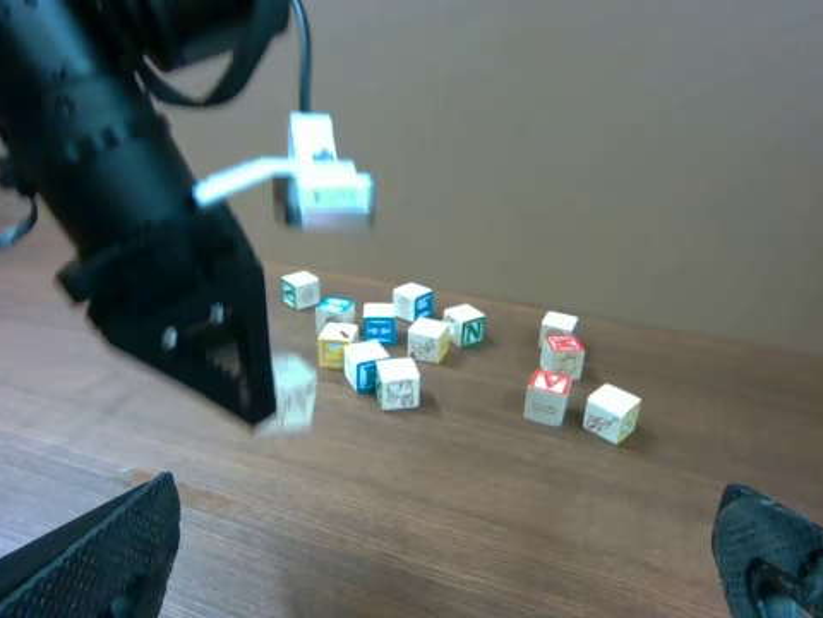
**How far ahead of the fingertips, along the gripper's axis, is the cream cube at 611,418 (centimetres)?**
Roughly 27 centimetres.

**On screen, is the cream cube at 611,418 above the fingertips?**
Yes.

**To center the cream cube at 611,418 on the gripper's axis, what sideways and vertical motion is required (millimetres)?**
Right: 120 millimetres, down: 176 millimetres.

